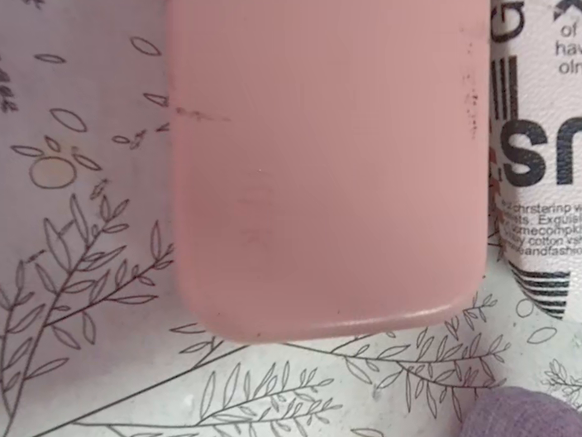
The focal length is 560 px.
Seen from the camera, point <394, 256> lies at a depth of 12 centimetres.
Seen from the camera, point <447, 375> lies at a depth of 16 centimetres.
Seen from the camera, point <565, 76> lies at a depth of 12 centimetres.
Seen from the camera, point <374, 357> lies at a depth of 15 centimetres.
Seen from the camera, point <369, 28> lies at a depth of 11 centimetres.
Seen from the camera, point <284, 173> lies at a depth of 11 centimetres.
